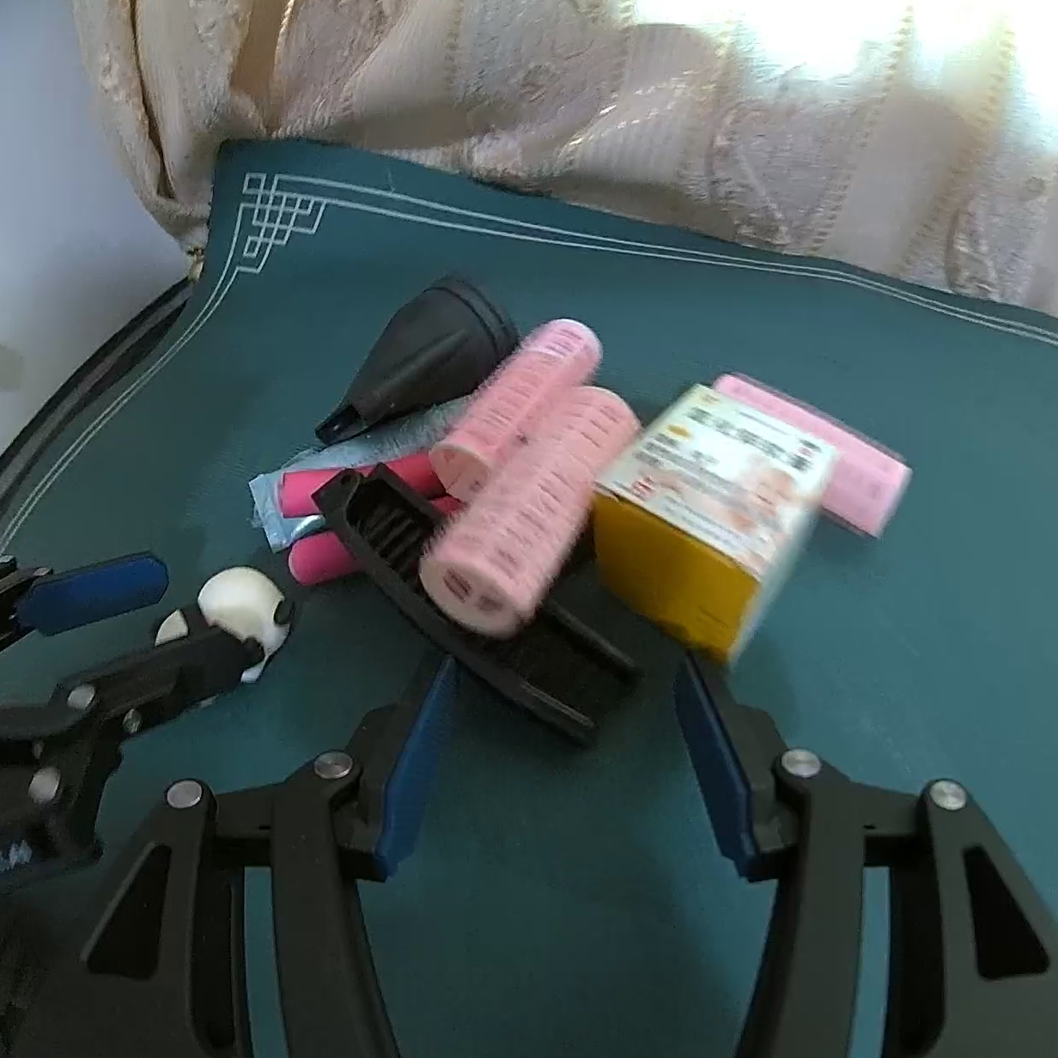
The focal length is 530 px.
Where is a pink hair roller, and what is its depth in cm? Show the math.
Location: (523, 507)
Edge pixels: (487, 480), (580, 534)
Size in pixels = sqrt((580 - 487)**2 + (534 - 480)**2) = 108 px
Physical size ~ 2.4 cm
Depth = focal length * physical size / size in pixels = 530 * 2.4 / 108 = 11.8 cm
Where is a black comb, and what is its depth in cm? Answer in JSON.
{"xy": [523, 663], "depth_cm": 11.9}
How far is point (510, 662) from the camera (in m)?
0.119
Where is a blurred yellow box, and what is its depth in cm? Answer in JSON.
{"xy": [695, 526], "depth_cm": 10.7}
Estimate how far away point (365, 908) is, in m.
0.095
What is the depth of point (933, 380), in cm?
20.6
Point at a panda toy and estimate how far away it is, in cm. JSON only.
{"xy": [241, 598], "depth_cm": 12.7}
